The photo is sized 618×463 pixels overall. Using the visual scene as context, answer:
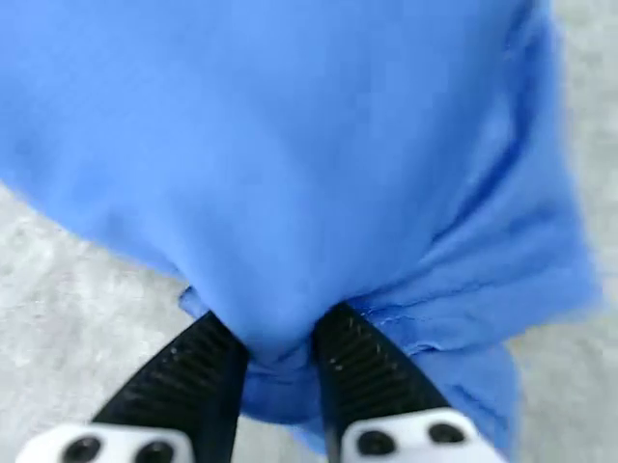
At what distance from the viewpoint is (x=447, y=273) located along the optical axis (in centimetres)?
13.1

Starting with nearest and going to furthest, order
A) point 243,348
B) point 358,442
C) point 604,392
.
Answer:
point 358,442, point 243,348, point 604,392

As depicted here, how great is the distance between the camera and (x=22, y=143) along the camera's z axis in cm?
12.6

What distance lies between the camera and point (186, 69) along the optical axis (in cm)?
11.9

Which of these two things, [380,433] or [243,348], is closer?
[380,433]

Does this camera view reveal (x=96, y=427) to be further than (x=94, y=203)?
No

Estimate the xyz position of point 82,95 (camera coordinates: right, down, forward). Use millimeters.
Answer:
(-60, -36, 123)

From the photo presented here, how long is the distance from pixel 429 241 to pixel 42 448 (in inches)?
4.13

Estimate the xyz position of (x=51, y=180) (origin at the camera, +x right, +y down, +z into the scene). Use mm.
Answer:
(-72, -13, 129)

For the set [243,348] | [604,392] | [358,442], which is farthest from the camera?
[604,392]

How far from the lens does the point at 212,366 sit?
97mm

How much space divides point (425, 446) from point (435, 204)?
0.07 meters

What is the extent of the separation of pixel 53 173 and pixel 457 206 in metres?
0.12

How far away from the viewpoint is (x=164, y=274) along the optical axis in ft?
0.49

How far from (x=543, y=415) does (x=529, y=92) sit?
11.7cm

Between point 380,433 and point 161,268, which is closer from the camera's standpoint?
point 380,433

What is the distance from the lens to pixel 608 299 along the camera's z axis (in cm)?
15.3

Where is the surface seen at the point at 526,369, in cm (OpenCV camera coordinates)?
(8.3, 5.2, 15.8)

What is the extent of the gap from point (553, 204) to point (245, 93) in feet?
0.31

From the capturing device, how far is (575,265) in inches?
5.16

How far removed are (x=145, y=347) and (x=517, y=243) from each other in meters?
0.13

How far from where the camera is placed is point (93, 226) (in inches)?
5.15

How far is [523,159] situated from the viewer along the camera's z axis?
12.6 cm
